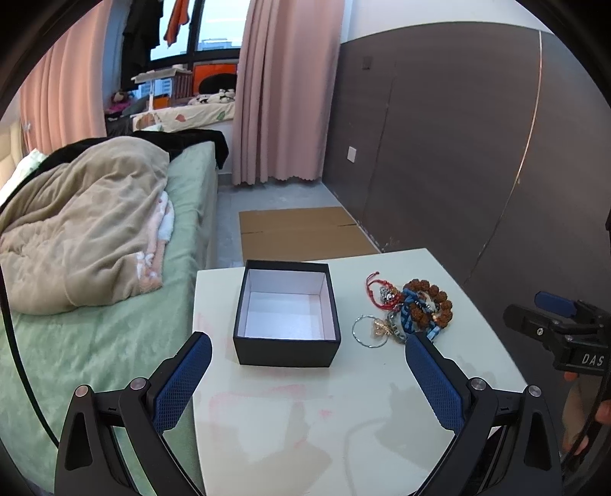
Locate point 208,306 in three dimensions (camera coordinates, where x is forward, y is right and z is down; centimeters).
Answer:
(29.2, -13.2, 5.6)

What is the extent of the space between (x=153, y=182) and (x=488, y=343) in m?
0.797

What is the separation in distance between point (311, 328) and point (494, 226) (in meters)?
0.654

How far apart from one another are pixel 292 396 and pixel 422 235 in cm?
85.8

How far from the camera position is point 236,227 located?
48.52 inches

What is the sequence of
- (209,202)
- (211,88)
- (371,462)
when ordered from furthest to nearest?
(211,88), (209,202), (371,462)

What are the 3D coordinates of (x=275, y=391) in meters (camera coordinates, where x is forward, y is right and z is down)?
(0.220, -0.033, 0.132)

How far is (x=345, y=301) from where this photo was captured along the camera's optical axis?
330 millimetres

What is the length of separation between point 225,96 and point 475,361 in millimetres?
1812

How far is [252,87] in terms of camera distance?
1.122 m

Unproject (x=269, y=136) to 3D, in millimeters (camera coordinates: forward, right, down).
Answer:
(1413, -258, -882)

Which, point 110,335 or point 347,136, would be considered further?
point 347,136

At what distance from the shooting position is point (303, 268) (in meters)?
0.299

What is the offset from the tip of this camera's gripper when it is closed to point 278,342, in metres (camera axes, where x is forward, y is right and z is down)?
(0.078, -0.026, 0.037)

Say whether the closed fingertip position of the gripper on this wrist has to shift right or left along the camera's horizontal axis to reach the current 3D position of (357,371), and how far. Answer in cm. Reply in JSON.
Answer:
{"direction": "right", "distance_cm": 5.8}

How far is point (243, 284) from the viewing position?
0.262 m

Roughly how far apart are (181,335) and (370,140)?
49.49 inches

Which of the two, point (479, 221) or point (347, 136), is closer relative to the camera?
point (479, 221)

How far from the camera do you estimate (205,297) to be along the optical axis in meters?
0.304

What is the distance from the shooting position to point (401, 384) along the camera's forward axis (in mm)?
236

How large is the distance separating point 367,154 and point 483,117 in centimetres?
73.7

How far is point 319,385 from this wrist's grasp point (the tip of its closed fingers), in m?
0.140

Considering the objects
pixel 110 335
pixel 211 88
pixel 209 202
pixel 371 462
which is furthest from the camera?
pixel 211 88

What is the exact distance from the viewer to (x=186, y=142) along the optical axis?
0.932 metres

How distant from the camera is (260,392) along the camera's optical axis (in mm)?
217

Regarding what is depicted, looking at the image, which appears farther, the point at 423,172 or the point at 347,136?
the point at 347,136

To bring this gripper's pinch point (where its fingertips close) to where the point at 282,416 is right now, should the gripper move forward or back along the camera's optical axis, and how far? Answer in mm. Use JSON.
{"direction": "forward", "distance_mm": 70}
